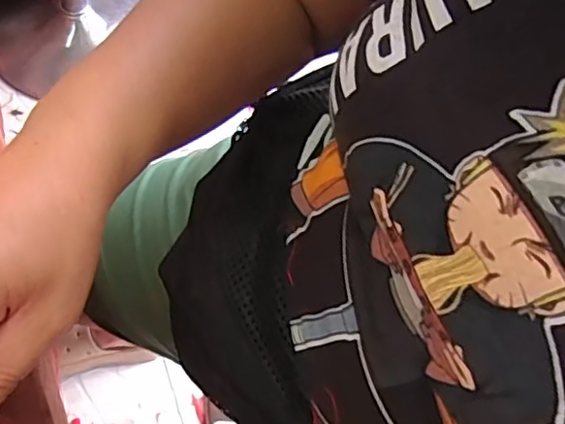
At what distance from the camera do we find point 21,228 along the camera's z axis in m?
0.18

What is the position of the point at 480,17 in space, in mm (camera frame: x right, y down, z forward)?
(56, -59, 189)

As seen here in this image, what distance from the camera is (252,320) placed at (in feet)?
0.96

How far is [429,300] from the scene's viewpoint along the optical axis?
0.677 feet

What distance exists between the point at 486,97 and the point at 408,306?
79 millimetres

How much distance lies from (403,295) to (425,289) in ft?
0.07

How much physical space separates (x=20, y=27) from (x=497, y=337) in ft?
3.97

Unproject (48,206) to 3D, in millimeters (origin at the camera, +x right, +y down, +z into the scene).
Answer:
(-83, -2, 194)

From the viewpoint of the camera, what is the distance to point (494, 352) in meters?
0.19

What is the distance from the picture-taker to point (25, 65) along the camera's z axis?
43.97 inches

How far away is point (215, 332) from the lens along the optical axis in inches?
12.60

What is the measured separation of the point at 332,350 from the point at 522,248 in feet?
0.34

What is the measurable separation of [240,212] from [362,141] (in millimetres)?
108

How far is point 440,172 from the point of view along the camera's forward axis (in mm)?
199

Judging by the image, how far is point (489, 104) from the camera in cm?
18.6

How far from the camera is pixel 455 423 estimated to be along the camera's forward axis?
222 millimetres

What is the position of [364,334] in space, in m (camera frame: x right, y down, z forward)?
(0.029, 0.048, 0.248)
